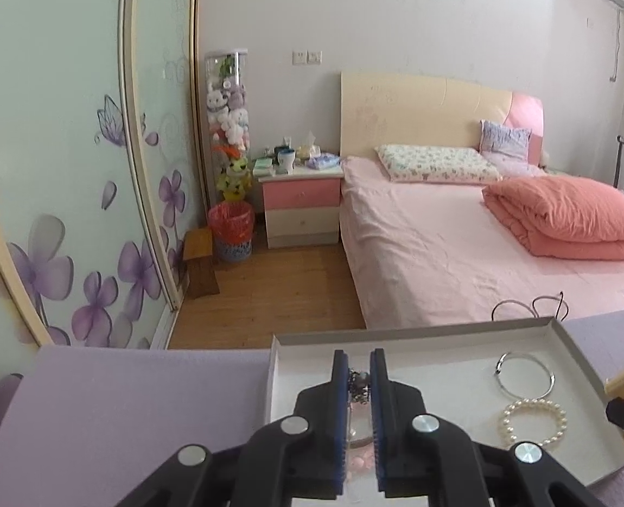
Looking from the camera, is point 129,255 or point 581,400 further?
point 129,255

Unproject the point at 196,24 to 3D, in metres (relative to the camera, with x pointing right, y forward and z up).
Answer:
(-0.747, 1.578, 1.377)

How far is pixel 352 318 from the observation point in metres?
1.452

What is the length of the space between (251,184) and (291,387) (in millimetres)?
1786

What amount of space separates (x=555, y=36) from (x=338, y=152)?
1949mm

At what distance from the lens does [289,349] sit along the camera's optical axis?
1.052ft

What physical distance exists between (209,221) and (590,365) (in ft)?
5.913

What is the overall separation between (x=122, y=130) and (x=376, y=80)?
1.440 m

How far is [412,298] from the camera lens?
89.4 centimetres

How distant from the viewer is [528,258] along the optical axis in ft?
3.435

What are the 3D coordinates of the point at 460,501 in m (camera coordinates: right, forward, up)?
(0.026, 0.044, -0.045)

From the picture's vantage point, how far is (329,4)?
159.5 centimetres

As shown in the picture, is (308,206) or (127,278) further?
(308,206)

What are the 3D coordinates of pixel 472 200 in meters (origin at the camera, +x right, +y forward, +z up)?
(0.771, 1.478, 0.273)

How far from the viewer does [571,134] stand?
1.982 metres

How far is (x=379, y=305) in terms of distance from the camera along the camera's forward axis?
1094 mm

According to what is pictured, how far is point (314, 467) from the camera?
0.207 ft

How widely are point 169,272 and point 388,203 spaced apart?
41.31 inches

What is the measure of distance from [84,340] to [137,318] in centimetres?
37.1

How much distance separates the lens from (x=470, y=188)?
1603 millimetres

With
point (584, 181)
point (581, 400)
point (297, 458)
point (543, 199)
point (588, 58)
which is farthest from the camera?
point (588, 58)

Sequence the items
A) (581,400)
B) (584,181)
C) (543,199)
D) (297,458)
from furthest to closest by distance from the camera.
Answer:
(584,181) > (543,199) > (581,400) > (297,458)
